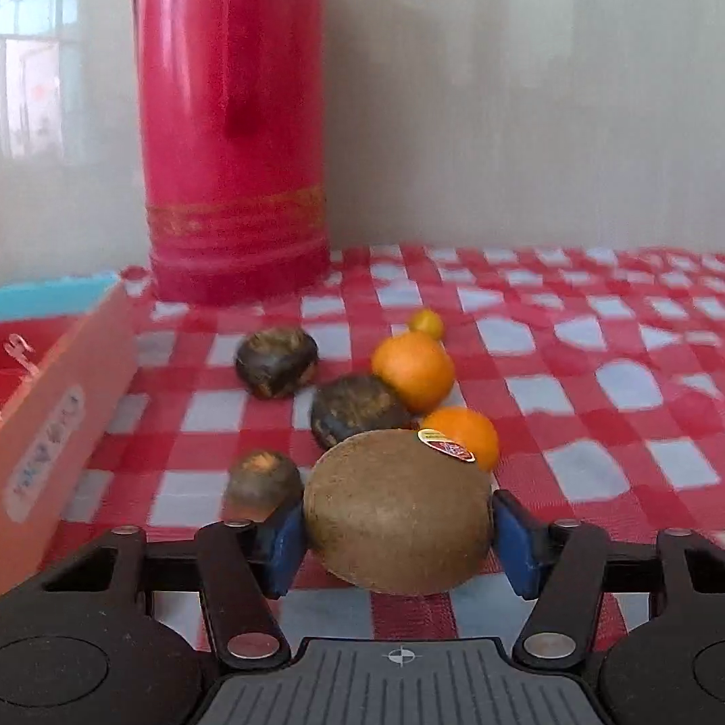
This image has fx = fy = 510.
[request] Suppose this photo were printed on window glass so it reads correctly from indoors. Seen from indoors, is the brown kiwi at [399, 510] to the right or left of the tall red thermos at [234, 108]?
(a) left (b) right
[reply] (b) right
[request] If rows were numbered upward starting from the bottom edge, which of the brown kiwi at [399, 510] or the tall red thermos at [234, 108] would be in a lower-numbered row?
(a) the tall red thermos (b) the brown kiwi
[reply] (b) the brown kiwi
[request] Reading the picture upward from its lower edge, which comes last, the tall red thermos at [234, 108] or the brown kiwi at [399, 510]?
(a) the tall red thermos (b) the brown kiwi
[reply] (a) the tall red thermos
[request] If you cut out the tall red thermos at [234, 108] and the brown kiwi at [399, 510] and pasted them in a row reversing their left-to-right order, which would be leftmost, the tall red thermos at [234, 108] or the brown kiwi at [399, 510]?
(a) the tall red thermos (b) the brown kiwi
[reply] (b) the brown kiwi
